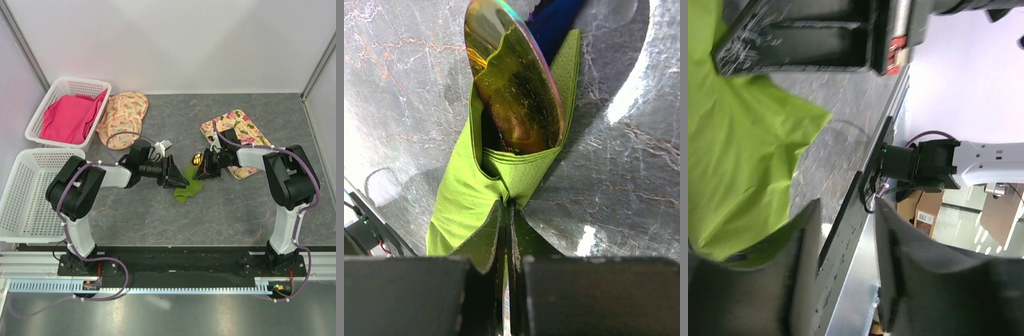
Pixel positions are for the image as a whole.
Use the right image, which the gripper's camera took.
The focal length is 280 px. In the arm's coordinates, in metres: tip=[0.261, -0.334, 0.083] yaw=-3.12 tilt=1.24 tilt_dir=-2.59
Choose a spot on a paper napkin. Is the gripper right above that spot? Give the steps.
Paper napkin: pixel (727, 140)
Going straight down, the gripper lands at: (735, 182)
Error right in the image: about -0.001 m
Error up in the image: about 0.028 m
Image right, in the arm's axes = (cos(yaw), sin(yaw)) = (cos(-3.12), sin(-3.12)) = (-1.000, -0.022)
Image up, in the arm's axes = (-sin(yaw), cos(yaw)) = (0.022, -1.000)
Move = error right * image right + error up * image up = -0.001 * (-1.000, -0.022) + 0.028 * (0.022, -1.000) = (0.002, -0.028) m
Target = tip + move = (0.261, -0.334) + (0.002, -0.028) = (0.263, -0.362) m
Distance to move = sqrt(0.002^2 + (-0.028)^2) = 0.028 m
Lined up (within 0.02 m)? 0.028 >= 0.02, so no
